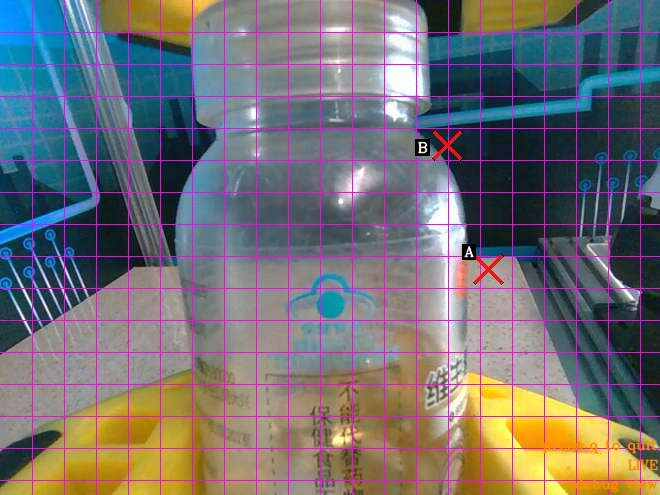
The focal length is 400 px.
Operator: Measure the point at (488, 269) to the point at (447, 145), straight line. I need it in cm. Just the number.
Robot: 20
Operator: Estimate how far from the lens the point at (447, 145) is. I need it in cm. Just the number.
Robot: 63
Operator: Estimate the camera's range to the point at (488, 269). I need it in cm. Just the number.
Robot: 58
